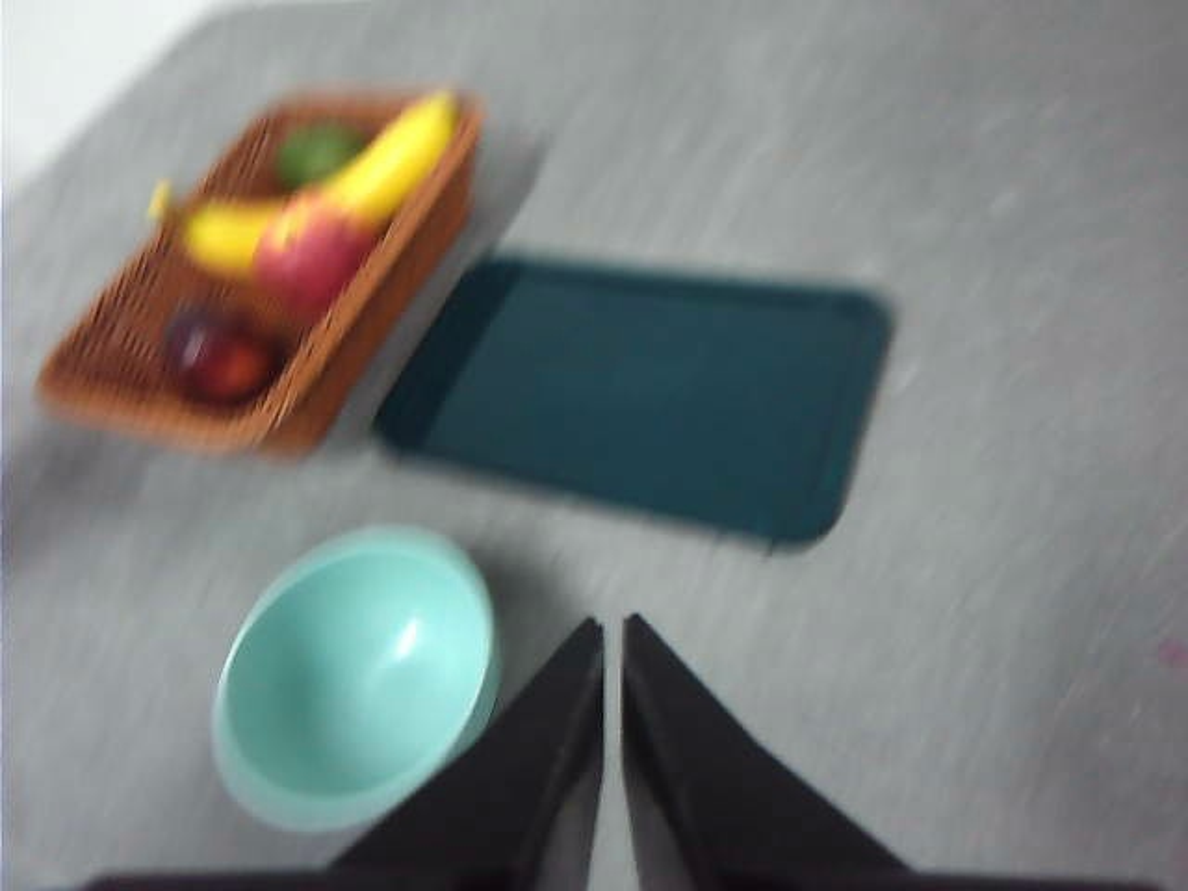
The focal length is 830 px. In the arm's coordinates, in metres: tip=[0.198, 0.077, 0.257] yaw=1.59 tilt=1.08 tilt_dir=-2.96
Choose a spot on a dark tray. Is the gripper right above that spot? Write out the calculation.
Dark tray: pixel (643, 392)
Where the gripper would land: below the image
Gap right in the image ≈ -0.046 m
Gap up in the image ≈ 0.252 m
Image right, in the arm's axes = (cos(yaw), sin(yaw)) = (cos(1.59), sin(1.59)) = (-0.019, 1.000)
Image up, in the arm's axes = (-sin(yaw), cos(yaw)) = (-1.000, -0.019)
Move = gap right × image right + gap up × image up = -0.046 × (-0.019, 1.000) + 0.252 × (-1.000, -0.019) = (-0.251, -0.051) m
New position = tip + move = (0.198, 0.077) + (-0.251, -0.051) = (-0.053, 0.026) m
Distance to move = √((-0.251)² + (-0.051)²) = 0.256 m
Lined up (within 0.02 m)? 0.256 ≥ 0.02, so no
